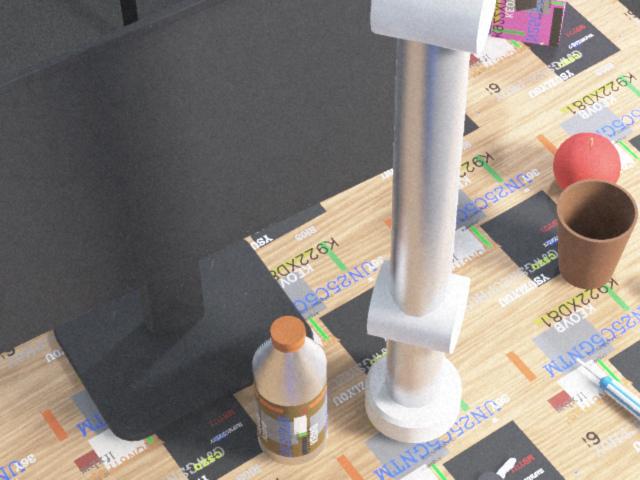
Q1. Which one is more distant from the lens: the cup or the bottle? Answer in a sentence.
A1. When the cup and the bottle are compared by camera distance, the farther is the cup.

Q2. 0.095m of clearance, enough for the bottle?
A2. Yep.

